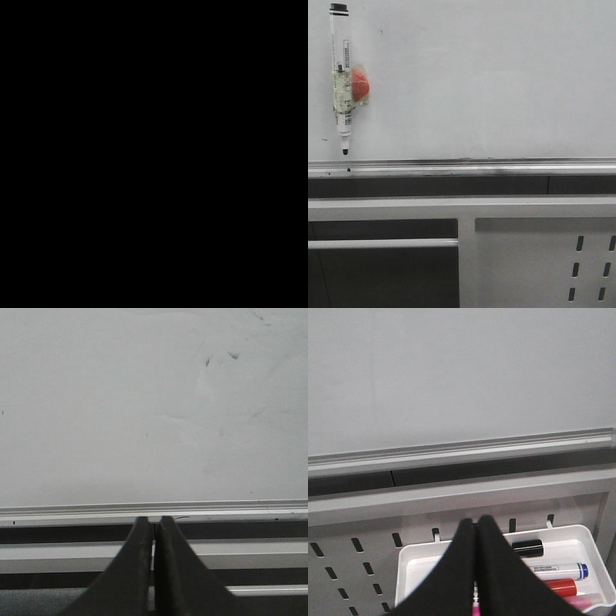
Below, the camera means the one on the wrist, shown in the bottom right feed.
the white tray at (593, 546) depth from viewpoint:
317 mm
wrist cam up-down from the gripper axis to the whiteboard at (431, 371):
49 mm up
Hand cam up/down from the tool axis for the black cap at (529, 548):
down
wrist image vertical delta from the gripper axis to the white tray at (593, 546):
127 mm down
the red marker at (559, 586) from gripper fingertips:
214 mm
Euclidean distance to the blue-capped marker at (559, 570) from fingertips:
221 mm
forward reach from the jaw tips to the whiteboard at (431, 371):
123 mm
